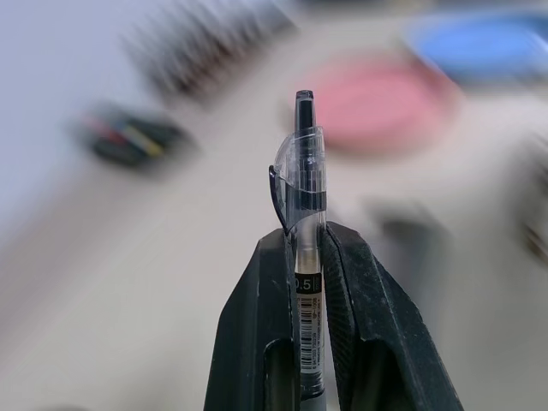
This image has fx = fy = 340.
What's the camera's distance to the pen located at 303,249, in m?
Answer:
about 0.095 m
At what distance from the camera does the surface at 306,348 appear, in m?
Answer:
about 0.094 m
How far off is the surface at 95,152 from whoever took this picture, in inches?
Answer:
about 21.7 in
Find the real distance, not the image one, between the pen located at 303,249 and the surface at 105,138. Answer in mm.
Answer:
about 554 mm
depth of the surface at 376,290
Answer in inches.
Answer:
about 2.6 in
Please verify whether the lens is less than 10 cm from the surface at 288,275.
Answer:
yep
